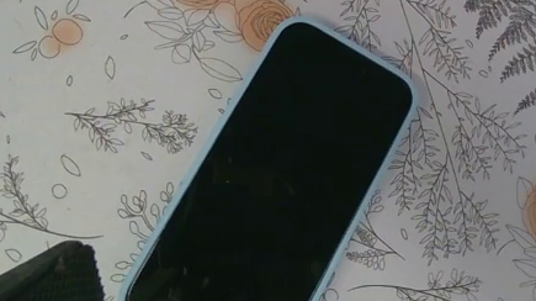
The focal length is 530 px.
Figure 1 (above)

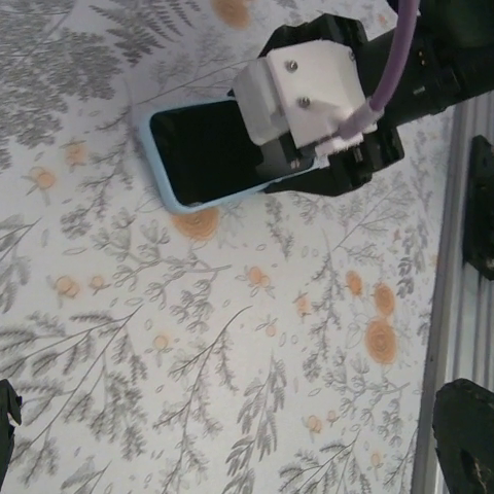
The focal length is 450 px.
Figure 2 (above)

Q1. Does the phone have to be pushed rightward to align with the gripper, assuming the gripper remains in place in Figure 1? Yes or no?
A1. Yes.

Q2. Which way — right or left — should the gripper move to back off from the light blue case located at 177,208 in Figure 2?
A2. right

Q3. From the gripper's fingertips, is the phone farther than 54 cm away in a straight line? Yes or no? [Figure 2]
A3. No.

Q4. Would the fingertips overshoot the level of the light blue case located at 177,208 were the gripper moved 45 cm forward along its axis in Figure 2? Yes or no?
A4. Yes.

